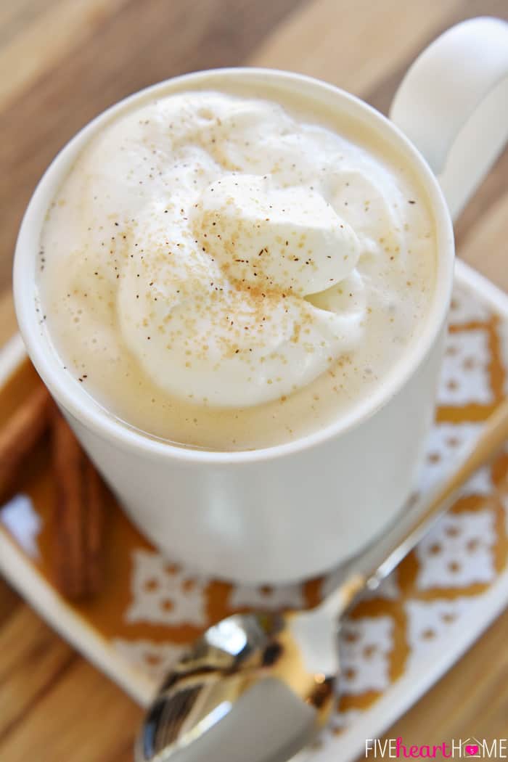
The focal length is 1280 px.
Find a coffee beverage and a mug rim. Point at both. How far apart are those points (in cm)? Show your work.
Coffee beverage: at (235, 269), depth: about 24.8 cm
Mug rim: at (189, 453), depth: about 23.4 cm
Offset across the image: about 3.6 cm
Depth offset = 24.8 - 23.4 = 1.4 cm
Total distance = sqrt(offset across the image^2 + depth offset^2) = sqrt(3.6^2 + 1.4^2) = 3.9 cm
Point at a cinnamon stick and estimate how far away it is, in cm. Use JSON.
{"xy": [75, 515], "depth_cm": 31.4}
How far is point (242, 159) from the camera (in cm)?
26.2
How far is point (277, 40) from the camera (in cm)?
40.1
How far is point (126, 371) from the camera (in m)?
0.24
